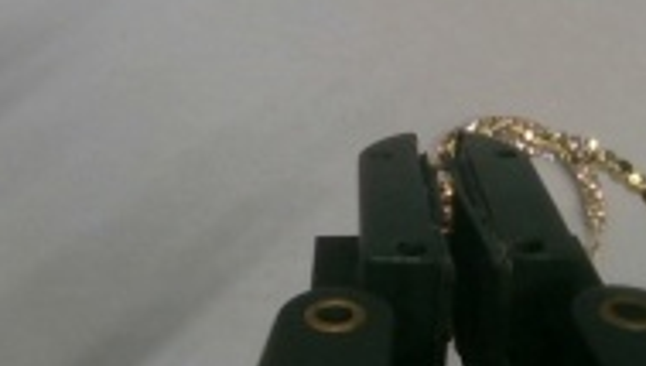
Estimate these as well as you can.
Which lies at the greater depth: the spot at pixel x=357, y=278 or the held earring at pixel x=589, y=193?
The held earring at pixel x=589, y=193.
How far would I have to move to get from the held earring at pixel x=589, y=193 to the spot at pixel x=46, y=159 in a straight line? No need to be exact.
Around 130 mm.
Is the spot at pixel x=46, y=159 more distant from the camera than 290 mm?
No.
